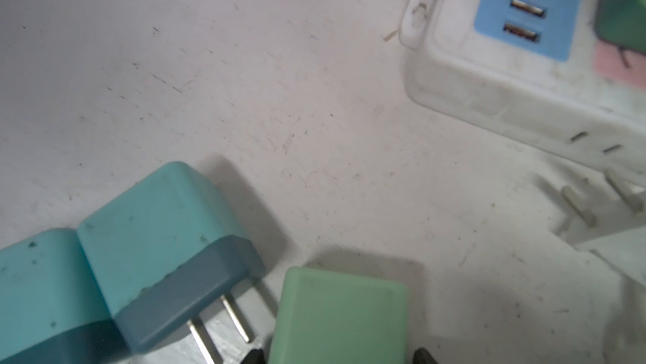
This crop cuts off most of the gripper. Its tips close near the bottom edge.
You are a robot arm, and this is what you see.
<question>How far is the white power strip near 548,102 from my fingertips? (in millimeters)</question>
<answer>113</answer>
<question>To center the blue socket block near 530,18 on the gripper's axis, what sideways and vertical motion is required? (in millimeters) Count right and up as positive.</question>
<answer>(+69, +104)</answer>
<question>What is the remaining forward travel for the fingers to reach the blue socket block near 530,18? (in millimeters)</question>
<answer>47</answer>
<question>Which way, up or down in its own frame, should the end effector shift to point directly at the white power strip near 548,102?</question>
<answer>up</answer>
